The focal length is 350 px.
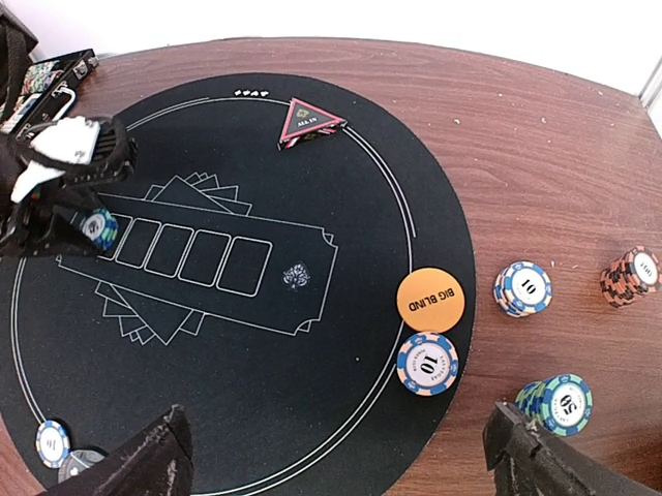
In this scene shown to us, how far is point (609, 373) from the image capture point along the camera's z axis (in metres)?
0.205

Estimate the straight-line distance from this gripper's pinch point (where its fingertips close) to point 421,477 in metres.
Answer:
0.143

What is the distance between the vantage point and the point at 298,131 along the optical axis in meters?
0.313

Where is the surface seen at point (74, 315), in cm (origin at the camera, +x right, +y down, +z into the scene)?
(-22.7, 6.1, 24.3)

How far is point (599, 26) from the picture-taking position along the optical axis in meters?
0.325

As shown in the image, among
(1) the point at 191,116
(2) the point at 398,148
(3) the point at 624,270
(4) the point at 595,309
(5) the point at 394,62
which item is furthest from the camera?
(5) the point at 394,62

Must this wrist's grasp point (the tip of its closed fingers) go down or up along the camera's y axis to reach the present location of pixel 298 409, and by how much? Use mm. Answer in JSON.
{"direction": "down", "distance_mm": 52}

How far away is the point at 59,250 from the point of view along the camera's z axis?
0.228 m

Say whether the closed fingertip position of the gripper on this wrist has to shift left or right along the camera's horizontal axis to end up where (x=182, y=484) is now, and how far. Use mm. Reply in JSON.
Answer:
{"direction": "left", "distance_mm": 47}

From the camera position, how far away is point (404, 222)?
27.3 cm

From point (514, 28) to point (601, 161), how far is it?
221mm

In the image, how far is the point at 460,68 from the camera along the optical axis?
0.381 m

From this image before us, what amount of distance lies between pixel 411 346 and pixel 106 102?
48.7 centimetres

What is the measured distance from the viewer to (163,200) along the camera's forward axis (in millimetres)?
295

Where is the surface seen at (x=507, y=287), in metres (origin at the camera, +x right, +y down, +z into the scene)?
(0.121, 0.030, 0.228)

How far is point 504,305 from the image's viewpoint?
23.1 cm

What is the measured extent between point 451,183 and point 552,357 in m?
0.168

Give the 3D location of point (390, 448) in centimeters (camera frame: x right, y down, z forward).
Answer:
(3.4, 12.8, 19.4)

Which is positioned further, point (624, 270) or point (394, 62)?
point (394, 62)

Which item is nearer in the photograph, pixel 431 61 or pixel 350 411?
pixel 350 411

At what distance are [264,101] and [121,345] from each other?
10.97 inches

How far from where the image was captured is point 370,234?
269mm

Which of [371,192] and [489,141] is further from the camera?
[489,141]

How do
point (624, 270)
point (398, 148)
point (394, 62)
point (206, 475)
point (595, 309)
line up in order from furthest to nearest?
point (394, 62)
point (398, 148)
point (595, 309)
point (624, 270)
point (206, 475)

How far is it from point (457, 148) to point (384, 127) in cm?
7.4

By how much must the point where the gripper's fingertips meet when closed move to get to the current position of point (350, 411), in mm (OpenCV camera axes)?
(7, 52, 115)

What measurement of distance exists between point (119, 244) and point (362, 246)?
21.5cm
